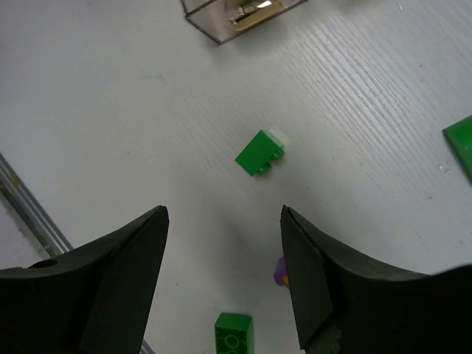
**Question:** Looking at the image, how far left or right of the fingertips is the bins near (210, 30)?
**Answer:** 1.4 centimetres to the left.

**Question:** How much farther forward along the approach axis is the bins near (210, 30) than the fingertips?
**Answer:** 13.7 centimetres.

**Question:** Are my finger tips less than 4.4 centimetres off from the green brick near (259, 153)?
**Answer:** No.

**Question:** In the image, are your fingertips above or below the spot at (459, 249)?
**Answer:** Above.

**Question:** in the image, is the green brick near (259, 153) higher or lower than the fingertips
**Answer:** Higher.

